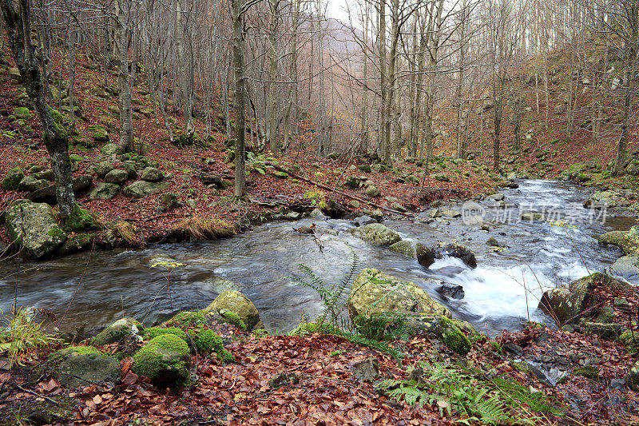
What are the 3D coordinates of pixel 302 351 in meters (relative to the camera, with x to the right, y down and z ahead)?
(-0.21, 1.65, 3.76)

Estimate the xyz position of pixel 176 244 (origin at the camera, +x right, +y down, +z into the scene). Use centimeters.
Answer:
(-411, 90, 906)

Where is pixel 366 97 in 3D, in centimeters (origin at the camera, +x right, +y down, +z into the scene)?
(419, -1039, 2819)

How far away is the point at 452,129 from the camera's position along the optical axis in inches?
1686

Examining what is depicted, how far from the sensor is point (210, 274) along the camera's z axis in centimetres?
717

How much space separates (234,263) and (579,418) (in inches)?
267

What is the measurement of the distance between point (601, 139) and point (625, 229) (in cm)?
2061

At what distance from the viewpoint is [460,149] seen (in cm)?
3231

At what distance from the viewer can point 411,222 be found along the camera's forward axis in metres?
12.0

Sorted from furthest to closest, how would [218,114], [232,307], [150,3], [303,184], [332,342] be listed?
[218,114] → [150,3] → [303,184] → [232,307] → [332,342]

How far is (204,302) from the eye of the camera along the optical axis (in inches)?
231

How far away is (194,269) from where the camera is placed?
7.38m

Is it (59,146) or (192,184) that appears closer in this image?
(59,146)

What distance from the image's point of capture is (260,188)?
43.0 ft

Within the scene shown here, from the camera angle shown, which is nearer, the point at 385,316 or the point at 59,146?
the point at 385,316

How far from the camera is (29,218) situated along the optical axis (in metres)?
7.68

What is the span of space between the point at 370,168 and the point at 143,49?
18.7 meters

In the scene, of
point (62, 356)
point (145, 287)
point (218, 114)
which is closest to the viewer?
point (62, 356)

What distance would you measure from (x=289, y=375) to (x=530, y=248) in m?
8.75

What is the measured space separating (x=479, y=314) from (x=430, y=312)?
1.94 m

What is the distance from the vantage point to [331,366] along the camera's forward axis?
3328 mm

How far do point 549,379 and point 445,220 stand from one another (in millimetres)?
8725

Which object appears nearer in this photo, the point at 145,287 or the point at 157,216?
the point at 145,287
